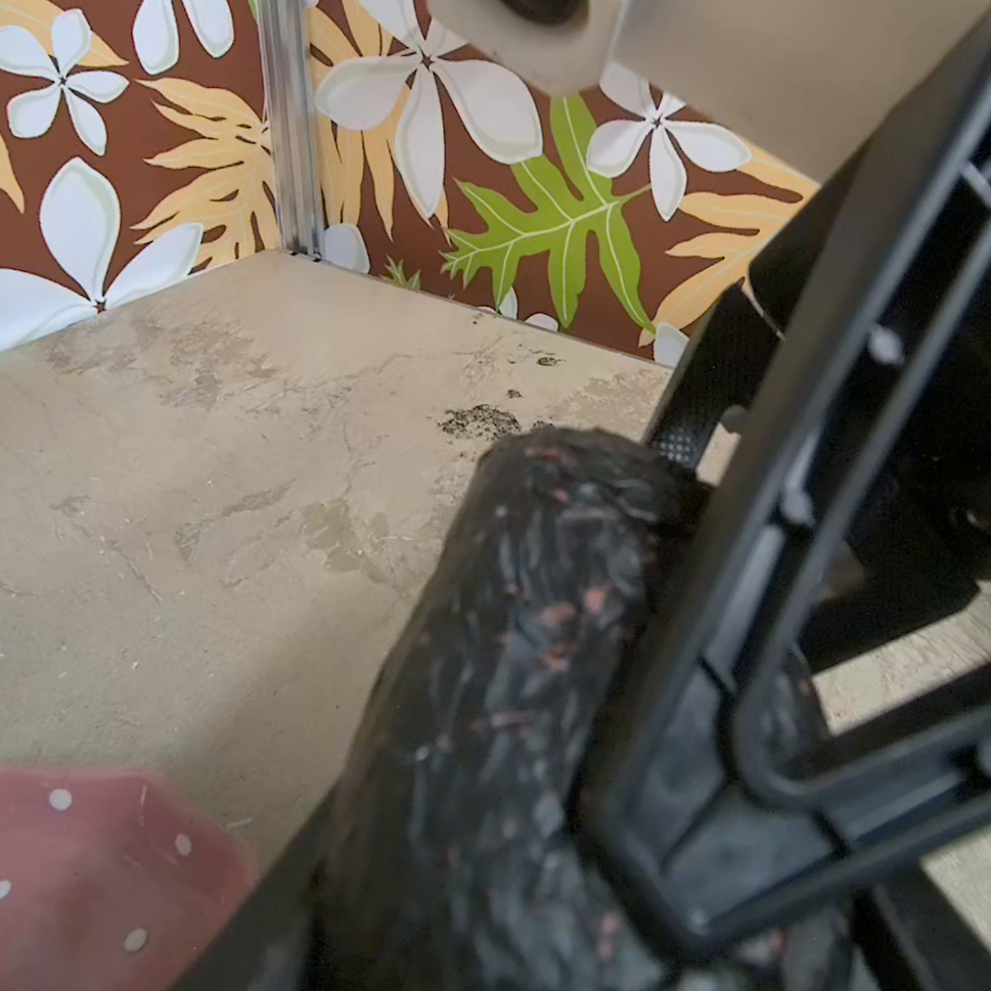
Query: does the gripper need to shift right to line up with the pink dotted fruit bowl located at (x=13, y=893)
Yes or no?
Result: no
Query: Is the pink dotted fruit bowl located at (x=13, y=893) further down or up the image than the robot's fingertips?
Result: down
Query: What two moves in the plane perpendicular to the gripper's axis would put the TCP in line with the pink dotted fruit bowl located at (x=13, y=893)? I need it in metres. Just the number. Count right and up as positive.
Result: (-0.183, -0.144)
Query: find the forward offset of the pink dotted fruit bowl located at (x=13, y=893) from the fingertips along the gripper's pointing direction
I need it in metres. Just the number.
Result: 0.070
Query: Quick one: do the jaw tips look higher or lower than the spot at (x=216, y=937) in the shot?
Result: higher
